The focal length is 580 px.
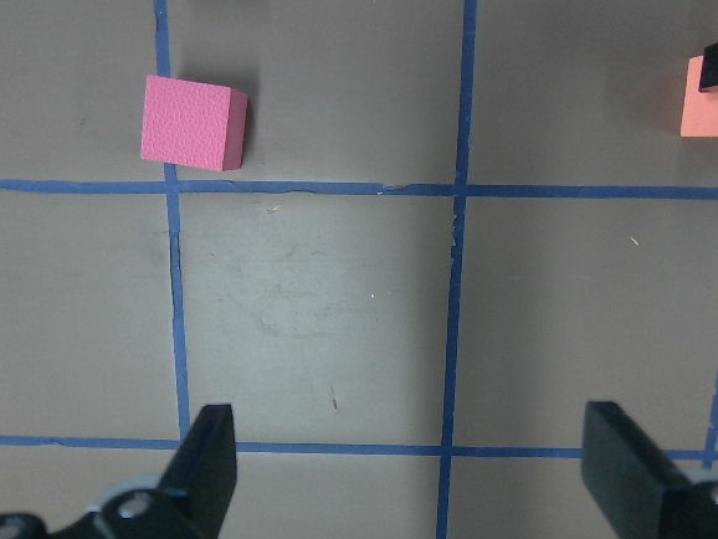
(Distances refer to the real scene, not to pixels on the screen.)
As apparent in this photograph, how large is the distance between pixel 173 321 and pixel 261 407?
4.42 inches

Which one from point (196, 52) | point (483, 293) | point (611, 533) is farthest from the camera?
point (611, 533)

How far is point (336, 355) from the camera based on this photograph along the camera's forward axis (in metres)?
0.521

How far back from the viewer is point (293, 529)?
0.563m

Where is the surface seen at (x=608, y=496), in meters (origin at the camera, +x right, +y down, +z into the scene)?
(0.055, 0.051, 0.128)

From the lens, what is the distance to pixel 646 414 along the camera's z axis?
524 mm

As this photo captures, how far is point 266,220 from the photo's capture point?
1.622ft

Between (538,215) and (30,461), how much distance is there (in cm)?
52.0

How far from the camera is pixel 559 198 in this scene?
1.583ft

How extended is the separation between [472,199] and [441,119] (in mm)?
70

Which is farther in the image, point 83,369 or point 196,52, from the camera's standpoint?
point 83,369

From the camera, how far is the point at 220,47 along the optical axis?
0.463 m

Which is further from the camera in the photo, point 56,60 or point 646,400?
point 646,400

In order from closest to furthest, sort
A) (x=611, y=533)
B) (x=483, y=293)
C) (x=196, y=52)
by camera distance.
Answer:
(x=196, y=52)
(x=483, y=293)
(x=611, y=533)

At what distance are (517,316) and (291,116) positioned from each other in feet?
0.844

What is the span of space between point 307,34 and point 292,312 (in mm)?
231

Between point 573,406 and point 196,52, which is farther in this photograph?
point 573,406

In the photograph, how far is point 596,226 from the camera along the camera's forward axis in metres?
0.487

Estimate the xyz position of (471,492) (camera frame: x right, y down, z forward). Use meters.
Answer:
(0.106, 0.211, 0.548)

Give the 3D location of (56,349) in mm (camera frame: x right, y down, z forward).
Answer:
(-273, 72, 527)

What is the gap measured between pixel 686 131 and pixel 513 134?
0.137 metres

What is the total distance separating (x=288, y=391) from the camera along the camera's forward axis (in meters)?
0.530

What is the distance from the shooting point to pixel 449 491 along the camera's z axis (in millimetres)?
548
